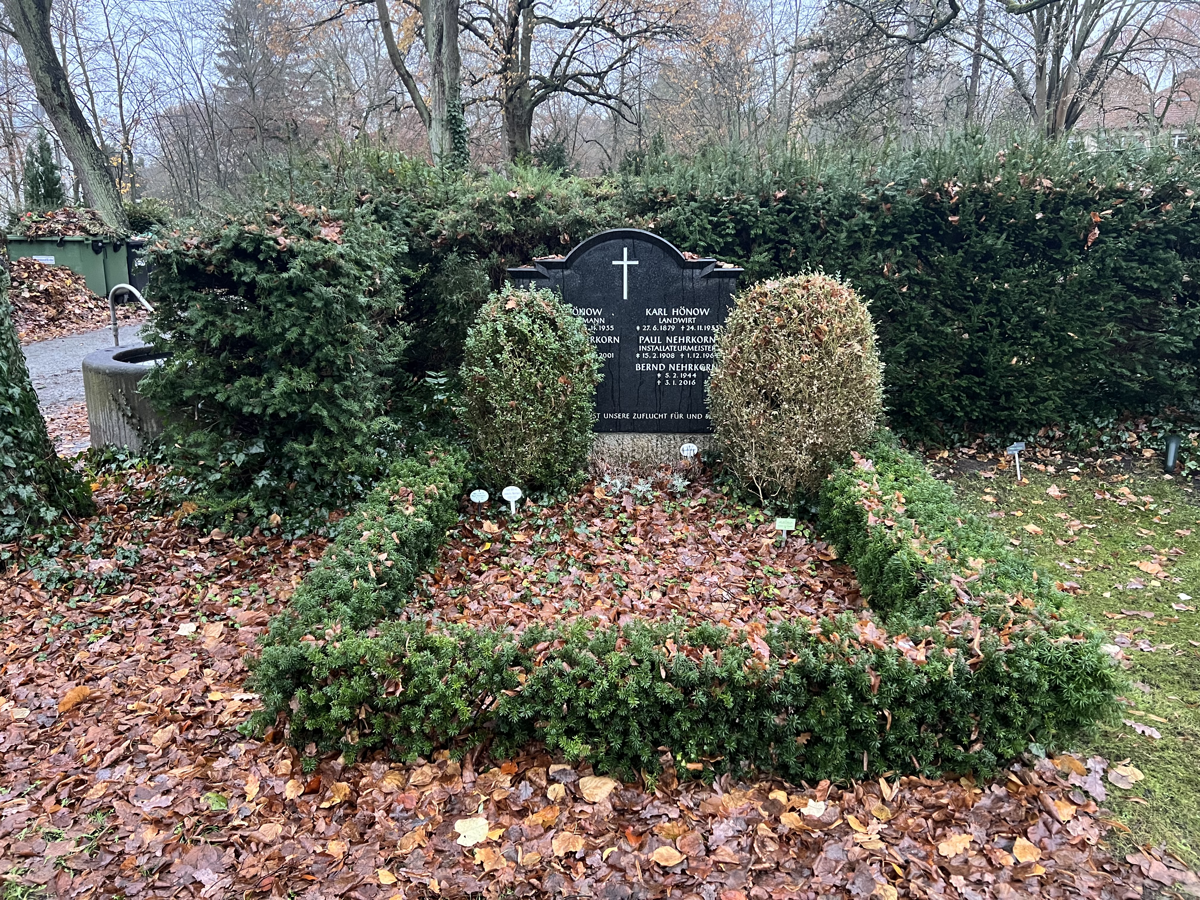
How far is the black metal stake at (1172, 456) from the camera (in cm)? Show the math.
Opposite edges: (1173, 434), (1172, 473)
Real size ~ 34.3 cm
Apparent size = sqrt((1173 - 1172)**2 + (473 - 434)**2) = 39 px
Focal length ~ 720 px
Distance from the camera = focal length * real size / apparent size = 720 * 34.3 / 39 = 633.2 cm
